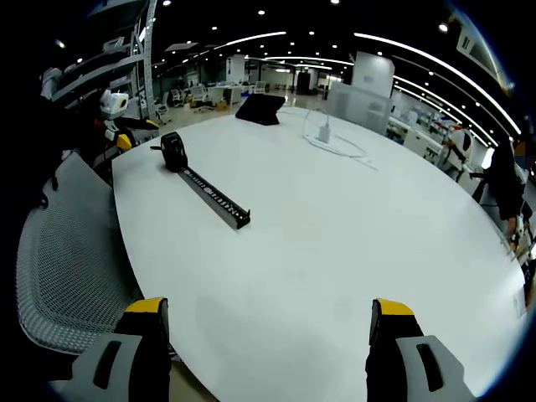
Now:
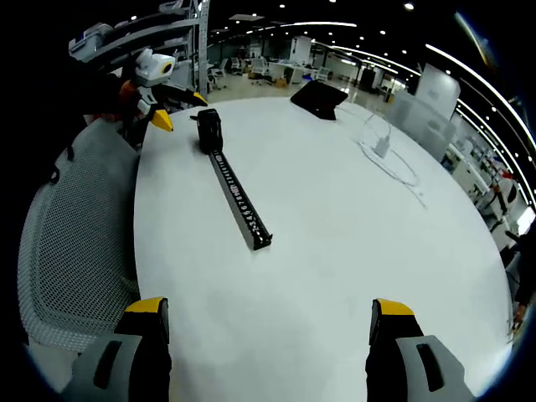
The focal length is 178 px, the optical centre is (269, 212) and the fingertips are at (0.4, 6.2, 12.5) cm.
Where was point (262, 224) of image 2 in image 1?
[239, 207]
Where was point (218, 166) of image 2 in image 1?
[188, 177]
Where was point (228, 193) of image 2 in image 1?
[202, 194]
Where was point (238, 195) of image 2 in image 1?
[212, 193]
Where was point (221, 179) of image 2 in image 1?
[193, 186]
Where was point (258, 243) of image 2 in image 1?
[240, 221]
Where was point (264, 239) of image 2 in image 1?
[244, 216]
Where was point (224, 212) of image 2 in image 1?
[202, 209]
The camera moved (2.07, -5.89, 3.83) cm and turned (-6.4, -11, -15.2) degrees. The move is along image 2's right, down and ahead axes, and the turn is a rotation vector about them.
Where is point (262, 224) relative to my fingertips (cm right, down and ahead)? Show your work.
In image 1: (239, 207)
Lens distortion: small
Corrected for the turn = (239, 207) rotated by (6.4, 11, 15.2) degrees = (278, 184)
Disparity in y = 184 - 224 = -40 px
Pixels from centre = 184 - 212 = -28 px
Depth = (focal length * move down - pixels from centre * move ahead) / disparity = (178 * (-5.89) - (-28) * 3.83) / (-40) = (-1048.42 - (-107.24)) / (-40) = -941.18 / (-40) = 23.5 cm
Right of the camera = (x - centre x) * depth / focal length = (262 - 269) * 23.5 / 178 = -0.9 cm
Down from the camera = (y - centre y) * depth / focal length = (224 - 212) * 23.5 / 178 = 1.6 cm
From the fingertips = (right, down, depth) - fingertips = (-0.9, 1.6, 23.5) - (0.4, 6.2, 12.5) = (-1.3, -4.6, 11.0) cm
Would closing now pinch that exact spot? no
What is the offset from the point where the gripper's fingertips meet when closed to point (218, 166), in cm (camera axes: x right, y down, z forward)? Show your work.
In image 1: (188, 177)
Lens distortion: too large to triangulate
Depth by eye: about 30.9 cm
Right of the camera: about -9.5 cm
Down from the camera: about -8.4 cm
From the fingertips = (right, down, depth) - fingertips = (-9.5, -8.4, 30.9) - (0.4, 6.2, 12.5) = (-9.9, -14.6, 18.4) cm
Would closing now pinch that exact spot? no
